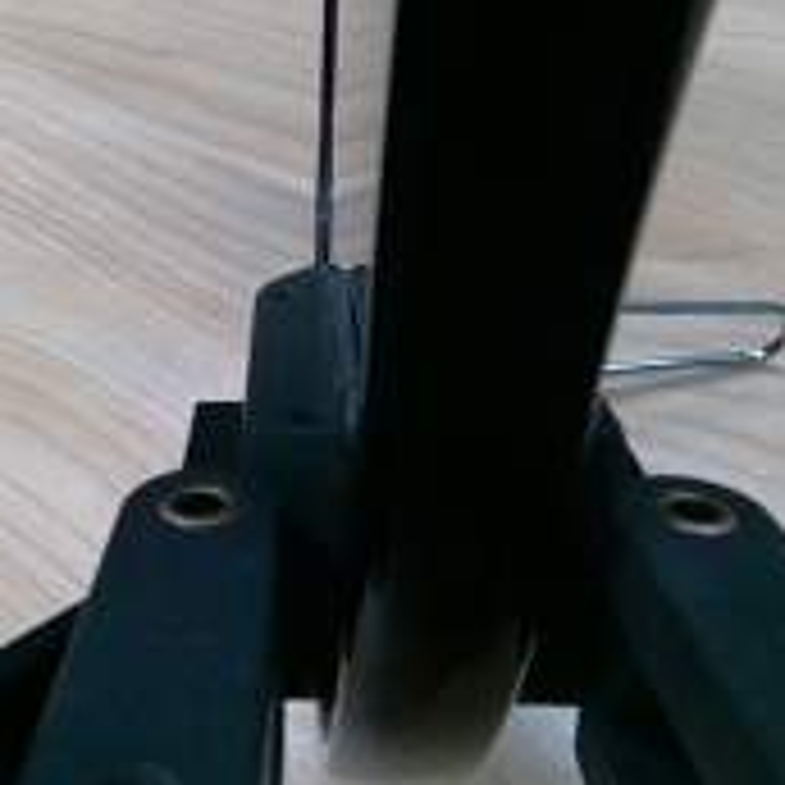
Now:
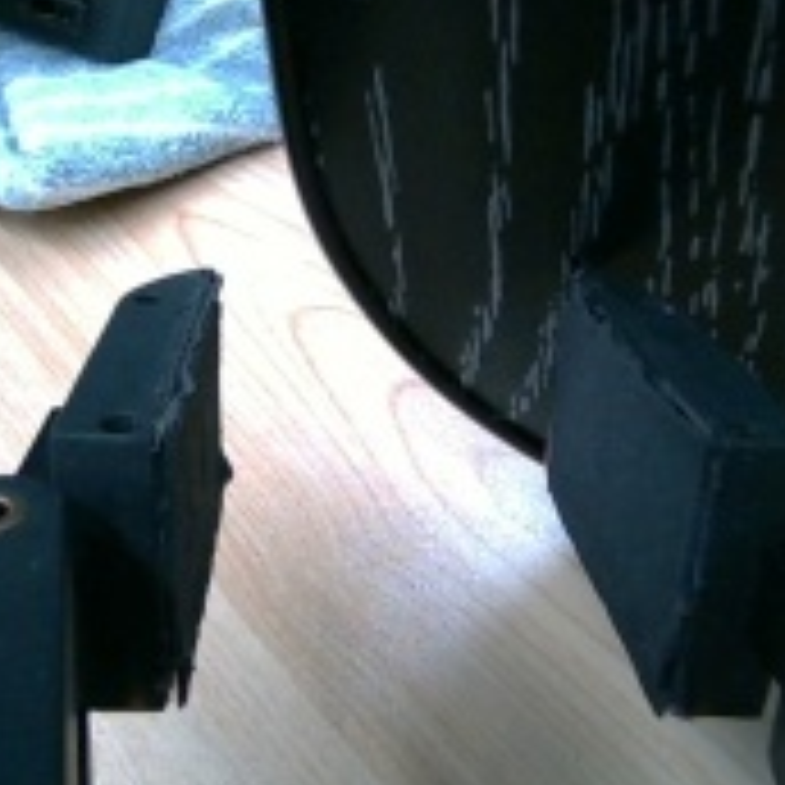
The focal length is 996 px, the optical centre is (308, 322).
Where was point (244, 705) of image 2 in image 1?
out of view
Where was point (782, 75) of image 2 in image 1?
moved
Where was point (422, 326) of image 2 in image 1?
moved
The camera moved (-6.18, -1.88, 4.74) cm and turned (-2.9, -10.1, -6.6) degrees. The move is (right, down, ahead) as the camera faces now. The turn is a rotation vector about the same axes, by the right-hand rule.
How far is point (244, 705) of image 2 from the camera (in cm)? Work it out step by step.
Same point in image 1: out of view, so can't triangulate
Depth ≈ 13.8 cm
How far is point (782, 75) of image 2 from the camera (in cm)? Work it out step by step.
Same point in image 1: it moved, so can't triangulate
Depth ≈ 9.8 cm
